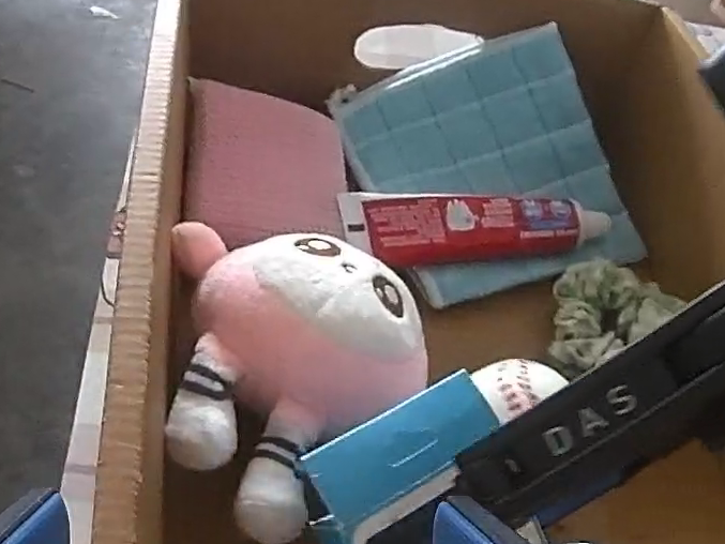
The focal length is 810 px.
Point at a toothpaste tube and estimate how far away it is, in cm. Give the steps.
Position in the image: (407, 229)
Edges: (472, 261), (474, 195)
Size in pixels = √((474 - 472)² + (261 - 195)²) = 66 px
Actual size ≈ 3.2 cm
Depth = focal length · actual size / size in pixels = 810 · 3.2 / 66 = 39.3 cm
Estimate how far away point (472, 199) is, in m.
0.38
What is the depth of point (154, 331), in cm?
23.8
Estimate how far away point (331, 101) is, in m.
0.43
